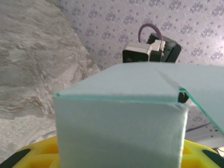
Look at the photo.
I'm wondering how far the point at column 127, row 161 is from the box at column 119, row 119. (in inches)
0.6 in

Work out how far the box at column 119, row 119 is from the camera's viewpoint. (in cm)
4.6 cm

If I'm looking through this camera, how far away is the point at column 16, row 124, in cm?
25.5 cm

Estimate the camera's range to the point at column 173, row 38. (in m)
0.588 m

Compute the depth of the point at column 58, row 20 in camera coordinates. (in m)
0.546 m

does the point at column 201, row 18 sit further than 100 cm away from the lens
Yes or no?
No

